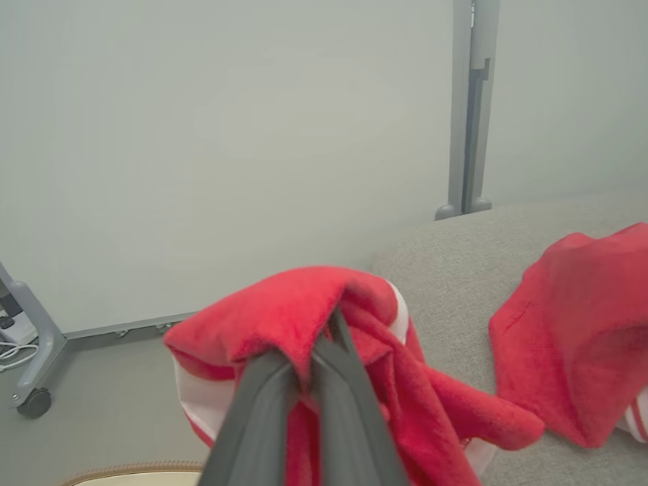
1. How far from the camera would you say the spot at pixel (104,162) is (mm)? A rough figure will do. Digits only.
650
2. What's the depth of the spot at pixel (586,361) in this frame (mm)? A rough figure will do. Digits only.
208
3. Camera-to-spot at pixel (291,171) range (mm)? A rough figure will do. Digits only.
708
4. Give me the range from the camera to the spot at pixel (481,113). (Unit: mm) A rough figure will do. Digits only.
693
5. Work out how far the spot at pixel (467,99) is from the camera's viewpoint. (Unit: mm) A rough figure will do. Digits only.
682
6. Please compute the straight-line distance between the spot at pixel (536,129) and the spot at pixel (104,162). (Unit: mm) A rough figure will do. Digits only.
810
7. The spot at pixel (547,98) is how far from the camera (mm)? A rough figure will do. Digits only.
694
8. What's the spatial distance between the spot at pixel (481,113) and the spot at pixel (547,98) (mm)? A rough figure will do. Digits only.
124
